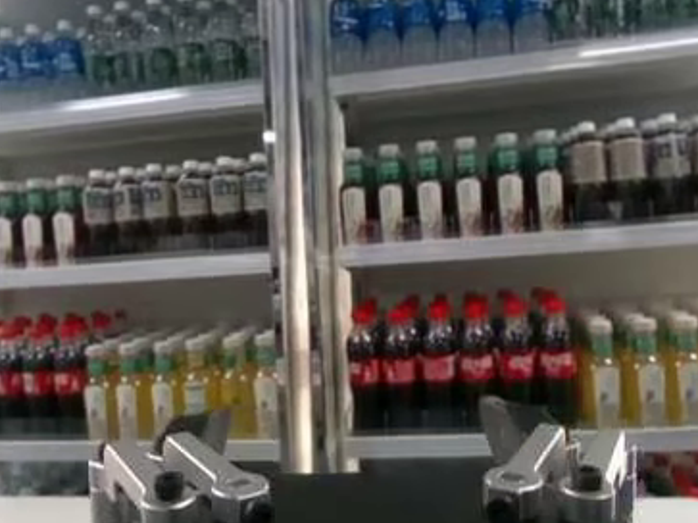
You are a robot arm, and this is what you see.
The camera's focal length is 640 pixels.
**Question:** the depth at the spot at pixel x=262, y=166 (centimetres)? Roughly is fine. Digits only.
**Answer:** 128

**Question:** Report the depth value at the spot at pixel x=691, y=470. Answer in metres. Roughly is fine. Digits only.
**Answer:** 1.19

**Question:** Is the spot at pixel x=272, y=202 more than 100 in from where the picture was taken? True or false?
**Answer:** false

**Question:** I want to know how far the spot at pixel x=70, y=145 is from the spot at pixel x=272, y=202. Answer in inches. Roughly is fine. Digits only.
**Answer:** 29

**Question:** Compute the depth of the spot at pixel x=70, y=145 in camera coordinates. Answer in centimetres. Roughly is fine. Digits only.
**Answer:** 155

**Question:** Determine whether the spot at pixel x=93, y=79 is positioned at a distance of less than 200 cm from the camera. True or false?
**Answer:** true

